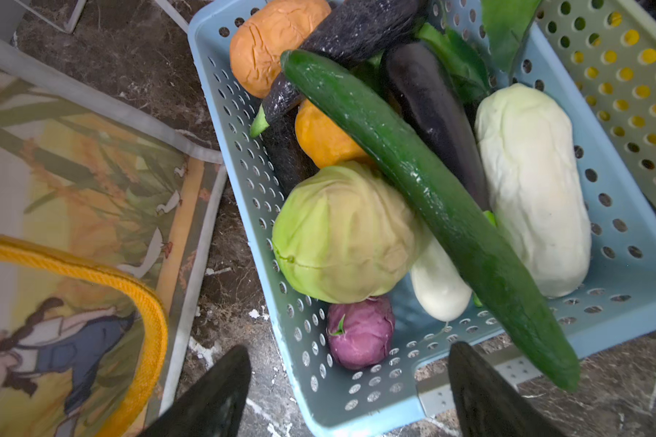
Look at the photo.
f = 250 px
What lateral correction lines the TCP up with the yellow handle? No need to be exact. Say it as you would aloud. left: fourteen centimetres
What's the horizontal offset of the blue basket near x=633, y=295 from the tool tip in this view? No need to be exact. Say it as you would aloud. right: fifteen centimetres
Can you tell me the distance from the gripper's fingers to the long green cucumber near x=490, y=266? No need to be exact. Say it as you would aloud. eight centimetres
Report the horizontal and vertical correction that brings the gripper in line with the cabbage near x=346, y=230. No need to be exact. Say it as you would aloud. left: zero centimetres, up: two centimetres
